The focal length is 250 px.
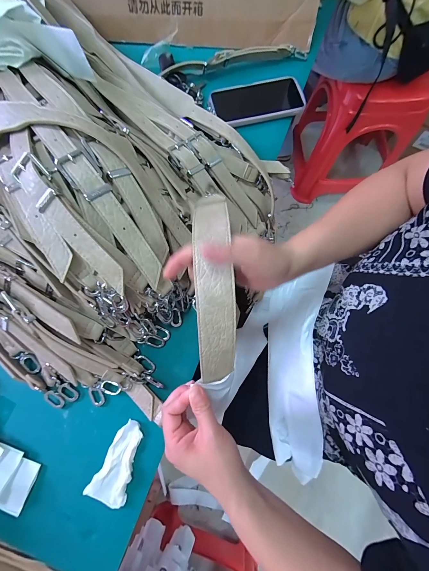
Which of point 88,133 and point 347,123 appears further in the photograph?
point 347,123

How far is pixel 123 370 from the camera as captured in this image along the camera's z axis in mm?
313

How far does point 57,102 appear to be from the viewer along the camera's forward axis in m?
0.28

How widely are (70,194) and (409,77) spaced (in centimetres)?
105.9

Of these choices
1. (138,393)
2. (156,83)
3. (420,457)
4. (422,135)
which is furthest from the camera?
(422,135)

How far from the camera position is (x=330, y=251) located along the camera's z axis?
0.29 metres

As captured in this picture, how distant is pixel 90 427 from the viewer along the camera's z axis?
0.33 m

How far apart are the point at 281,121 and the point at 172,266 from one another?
38.7cm

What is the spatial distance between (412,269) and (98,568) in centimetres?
48.1

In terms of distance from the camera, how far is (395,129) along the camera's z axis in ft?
2.86

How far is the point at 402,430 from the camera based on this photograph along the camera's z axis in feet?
0.62

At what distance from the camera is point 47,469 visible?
322 mm

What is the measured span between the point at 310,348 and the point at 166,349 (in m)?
0.23

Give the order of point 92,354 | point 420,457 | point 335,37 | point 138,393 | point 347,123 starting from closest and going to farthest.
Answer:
point 420,457 → point 92,354 → point 138,393 → point 335,37 → point 347,123

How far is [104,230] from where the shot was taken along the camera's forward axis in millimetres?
259

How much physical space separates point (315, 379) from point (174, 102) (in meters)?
0.52

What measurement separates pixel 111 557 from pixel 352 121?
120.1 cm

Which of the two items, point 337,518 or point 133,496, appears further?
point 337,518

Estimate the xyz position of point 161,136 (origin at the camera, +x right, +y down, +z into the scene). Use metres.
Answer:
(-0.080, -0.224, 0.367)

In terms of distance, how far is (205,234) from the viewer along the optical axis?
0.26m

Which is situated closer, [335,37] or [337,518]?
[335,37]

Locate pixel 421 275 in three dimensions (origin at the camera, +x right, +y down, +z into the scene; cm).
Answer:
(16.8, -0.8, 20.1)

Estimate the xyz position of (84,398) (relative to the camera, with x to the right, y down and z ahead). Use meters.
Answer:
(-0.183, 0.159, 0.344)
